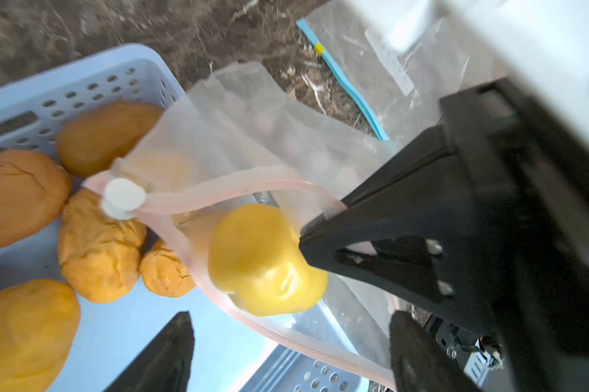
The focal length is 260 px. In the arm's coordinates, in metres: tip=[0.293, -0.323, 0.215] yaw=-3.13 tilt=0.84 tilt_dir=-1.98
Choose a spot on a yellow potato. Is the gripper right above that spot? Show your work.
Yellow potato: at (264, 264)
Where the gripper would land: (250, 302)
Error right in the picture ≈ 0.003 m
Error up in the picture ≈ 0.019 m
Picture right, in the arm's axes = (cos(yaw), sin(yaw)) = (cos(-3.13), sin(-3.13)) = (-1.000, -0.012)
Picture up, in the arm's axes = (-sin(yaw), cos(yaw)) = (0.012, -1.000)
Move = error right × picture right + error up × picture up = 0.003 × (-1.000, -0.012) + 0.019 × (0.012, -1.000) = (-0.003, -0.019) m
Goal = tip + move = (0.293, -0.323) + (-0.003, -0.019) = (0.290, -0.342) m
Length of the move = √((-0.003)² + (-0.019)²) = 0.019 m
Lined up (within 0.02 m)? 0.019 < 0.02, so yes
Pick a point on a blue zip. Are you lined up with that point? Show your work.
Blue zip: at (345, 74)
Where the gripper would land: (250, 302)
Error right in the picture ≈ 0.176 m
Error up in the picture ≈ 0.279 m
Picture right, in the arm's axes = (cos(yaw), sin(yaw)) = (cos(-3.13), sin(-3.13)) = (-1.000, -0.012)
Picture up, in the arm's axes = (-sin(yaw), cos(yaw)) = (0.012, -1.000)
Move = error right × picture right + error up × picture up = 0.176 × (-1.000, -0.012) + 0.279 × (0.012, -1.000) = (-0.173, -0.281) m
Goal = tip + move = (0.293, -0.323) + (-0.173, -0.281) = (0.120, -0.604) m
Length of the move = √((-0.173)² + (-0.281)²) = 0.330 m
Lined up (within 0.02 m)? 0.330 ≥ 0.02, so no
